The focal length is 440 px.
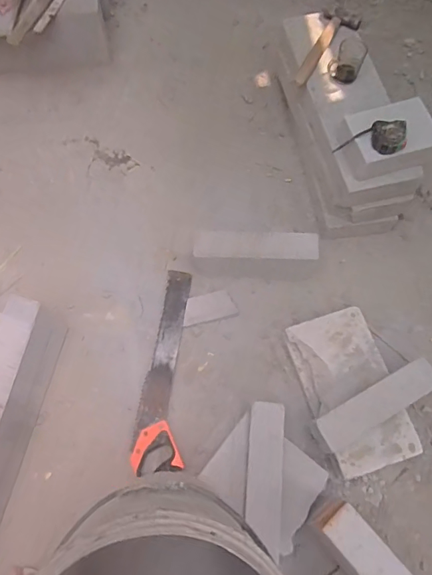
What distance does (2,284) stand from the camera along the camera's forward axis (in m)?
1.18

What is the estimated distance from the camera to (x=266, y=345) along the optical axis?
114.6 centimetres

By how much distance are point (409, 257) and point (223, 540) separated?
101.9cm

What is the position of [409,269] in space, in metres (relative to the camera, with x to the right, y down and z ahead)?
(0.539, -0.049, 1.237)

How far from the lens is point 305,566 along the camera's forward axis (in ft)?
3.30

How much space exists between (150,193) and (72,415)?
24.67 inches

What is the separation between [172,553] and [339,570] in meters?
0.44

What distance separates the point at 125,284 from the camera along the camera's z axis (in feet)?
3.91

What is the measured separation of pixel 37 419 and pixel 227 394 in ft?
1.50

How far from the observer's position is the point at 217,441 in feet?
3.40

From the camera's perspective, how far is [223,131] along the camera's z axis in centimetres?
138.3

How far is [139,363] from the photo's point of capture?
44.01 inches

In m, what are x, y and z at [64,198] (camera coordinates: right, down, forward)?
(-0.428, -0.251, 1.259)

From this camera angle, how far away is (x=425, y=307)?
3.911ft

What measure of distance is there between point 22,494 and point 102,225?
695mm

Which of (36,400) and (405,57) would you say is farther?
(405,57)

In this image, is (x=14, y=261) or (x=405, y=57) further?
(x=405, y=57)

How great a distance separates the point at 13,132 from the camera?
1334 millimetres

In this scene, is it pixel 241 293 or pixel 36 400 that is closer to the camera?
pixel 36 400

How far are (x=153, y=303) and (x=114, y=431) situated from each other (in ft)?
1.10

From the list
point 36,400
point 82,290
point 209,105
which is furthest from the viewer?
point 209,105

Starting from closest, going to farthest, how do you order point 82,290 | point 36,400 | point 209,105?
point 36,400, point 82,290, point 209,105

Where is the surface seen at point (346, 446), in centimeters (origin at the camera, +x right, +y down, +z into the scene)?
(28.9, 35.2, 98.2)
